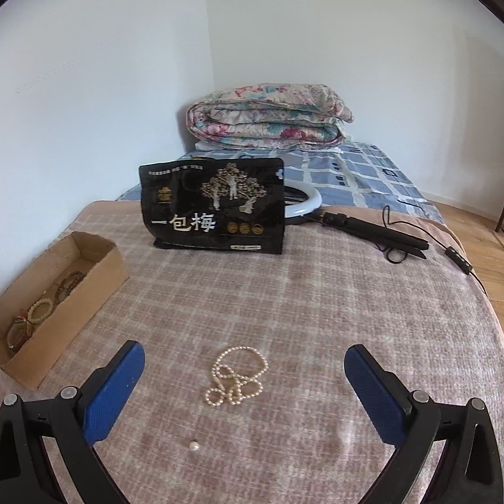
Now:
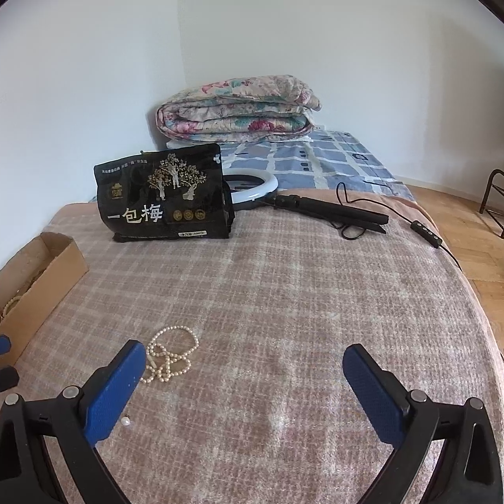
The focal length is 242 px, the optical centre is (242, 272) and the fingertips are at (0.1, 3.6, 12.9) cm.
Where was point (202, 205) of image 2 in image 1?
[261, 220]
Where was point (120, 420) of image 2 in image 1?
[187, 444]
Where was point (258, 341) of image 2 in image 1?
[325, 363]
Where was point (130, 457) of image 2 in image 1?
[199, 482]
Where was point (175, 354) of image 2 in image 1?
[245, 376]
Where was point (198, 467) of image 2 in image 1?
[274, 485]
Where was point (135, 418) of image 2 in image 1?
[204, 443]
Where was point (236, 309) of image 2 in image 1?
[301, 331]
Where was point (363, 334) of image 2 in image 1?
[413, 357]
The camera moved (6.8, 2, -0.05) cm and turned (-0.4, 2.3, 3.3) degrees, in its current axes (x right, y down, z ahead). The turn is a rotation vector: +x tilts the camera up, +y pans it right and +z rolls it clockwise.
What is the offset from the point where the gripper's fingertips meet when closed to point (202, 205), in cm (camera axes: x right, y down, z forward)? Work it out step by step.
Match in image 1: (261, 220)
Lens distortion: small
Corrected for the turn = (261, 220) rotated by (0.4, -2.3, -3.3) degrees = (248, 218)
Parallax in x = 248 - 202 = 46 px
Pixels from centre = 248 - 242 = 6 px
Depth = (focal length * move right - pixels from centre * move ahead) / parallax = (242 * 6.8 - 6 * (-0.05)) / 46 = (1645.6 - (-0.3)) / 46 = 1645.9 / 46 = 35.8 cm
Right of the camera ≈ -6.1 cm
Down from the camera ≈ -10.3 cm
Offset = (right, down, depth) - fingertips = (-6.1, -10.3, 35.8) - (0.1, 3.6, 12.9) = (-6.2, -13.9, 22.9) cm
Between the fingers? no
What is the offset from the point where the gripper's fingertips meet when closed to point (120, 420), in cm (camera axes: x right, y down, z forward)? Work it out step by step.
Match in image 1: (187, 444)
Lens distortion: too large to triangulate
Depth ≈ 17.8 cm
Right of the camera ≈ -11.6 cm
Down from the camera ≈ 14.1 cm
Offset = (right, down, depth) - fingertips = (-11.6, 14.1, 17.8) - (0.1, 3.6, 12.9) = (-11.7, 10.5, 4.9) cm
Between the fingers? no
